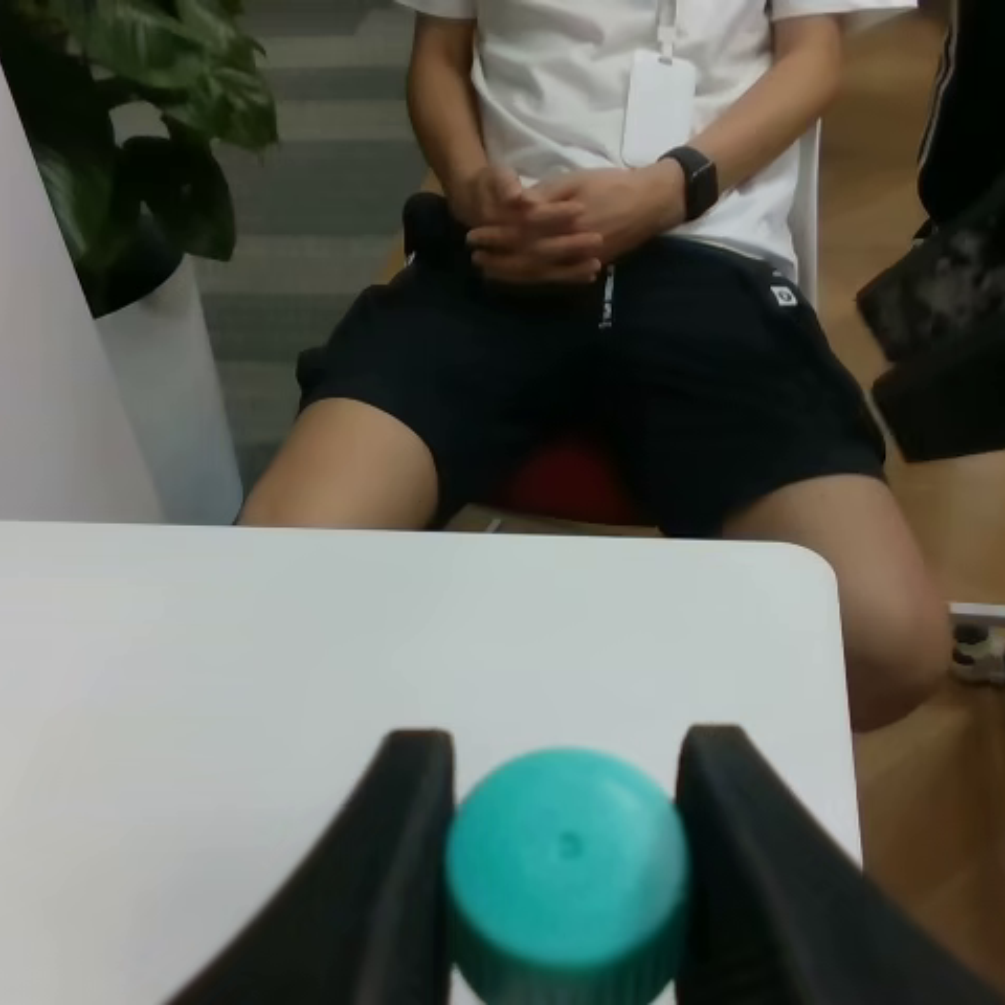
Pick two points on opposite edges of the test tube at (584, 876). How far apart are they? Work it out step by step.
Physical size ~ 2.0 cm
Edge pixels: (447, 876), (687, 876)
Size in pixels = 687 - 447 = 240 px
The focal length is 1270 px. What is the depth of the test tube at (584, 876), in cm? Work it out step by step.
Depth = focal length * physical size / size in pixels = 1270 * 2.0 / 240 = 10.6 cm
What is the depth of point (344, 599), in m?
0.625
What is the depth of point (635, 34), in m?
1.151
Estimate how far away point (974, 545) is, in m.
1.805
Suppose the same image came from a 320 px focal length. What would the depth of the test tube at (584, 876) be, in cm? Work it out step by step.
Depth = focal length * physical size / size in pixels = 320 * 2.0 / 240 = 2.7 cm
